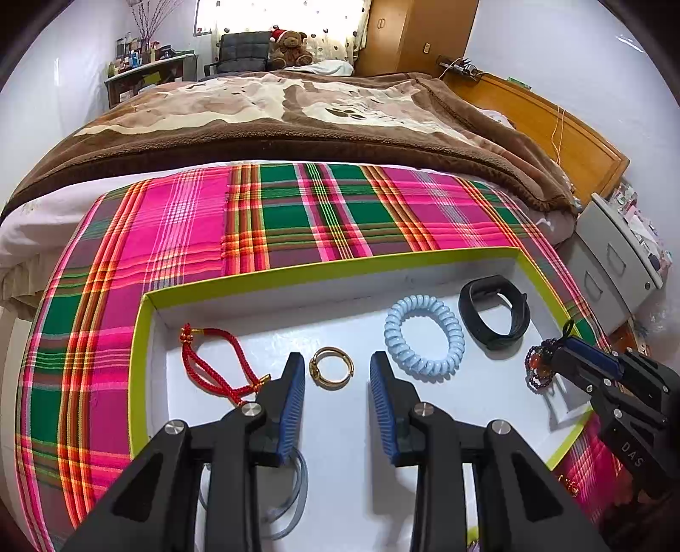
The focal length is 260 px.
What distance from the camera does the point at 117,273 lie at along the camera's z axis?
0.146m

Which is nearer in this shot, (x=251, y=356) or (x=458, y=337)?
(x=251, y=356)

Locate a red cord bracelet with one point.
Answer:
(213,365)

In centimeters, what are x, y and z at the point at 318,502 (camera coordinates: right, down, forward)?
(-0.8, 9.6, 9.1)

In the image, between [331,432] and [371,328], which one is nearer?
[331,432]

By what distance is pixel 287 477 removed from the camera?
0.096 metres

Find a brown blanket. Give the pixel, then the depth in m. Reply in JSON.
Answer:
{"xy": [298, 127], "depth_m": 0.366}

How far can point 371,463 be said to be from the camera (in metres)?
0.106

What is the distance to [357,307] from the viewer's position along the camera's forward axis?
15.8 cm

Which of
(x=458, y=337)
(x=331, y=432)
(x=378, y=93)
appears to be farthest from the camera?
(x=378, y=93)

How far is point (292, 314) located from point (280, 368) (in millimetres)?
33

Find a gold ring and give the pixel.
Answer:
[332,367]

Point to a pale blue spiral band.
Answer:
(423,336)

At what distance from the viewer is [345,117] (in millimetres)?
643

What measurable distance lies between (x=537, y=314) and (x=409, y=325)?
129 mm

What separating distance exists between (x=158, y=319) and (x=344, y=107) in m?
0.895

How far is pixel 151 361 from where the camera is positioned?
102 mm

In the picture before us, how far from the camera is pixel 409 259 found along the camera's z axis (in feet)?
0.510

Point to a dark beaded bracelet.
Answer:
(538, 365)

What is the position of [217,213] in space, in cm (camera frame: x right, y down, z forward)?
(-9.9, -6.6, 19.8)

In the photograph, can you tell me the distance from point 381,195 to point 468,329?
0.520 feet

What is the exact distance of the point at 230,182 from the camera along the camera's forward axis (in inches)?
8.92

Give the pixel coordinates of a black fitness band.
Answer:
[495,311]
